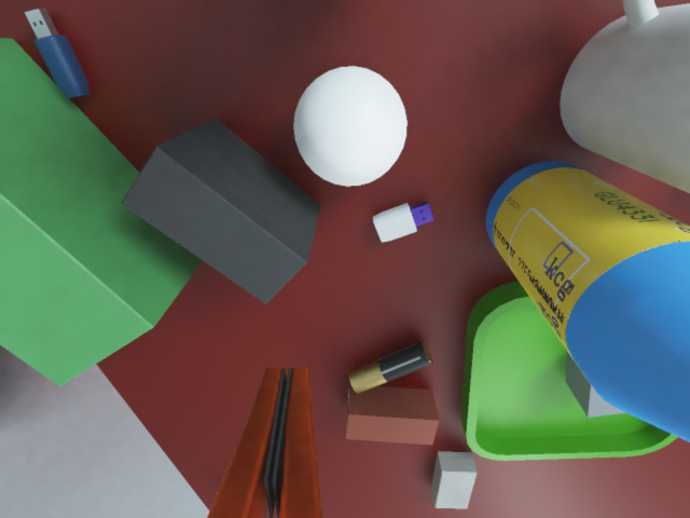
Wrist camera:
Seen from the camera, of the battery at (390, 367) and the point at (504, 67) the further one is the battery at (390, 367).
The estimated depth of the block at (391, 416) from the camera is 29.4 centimeters.
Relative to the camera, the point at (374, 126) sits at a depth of 16.5 centimeters.
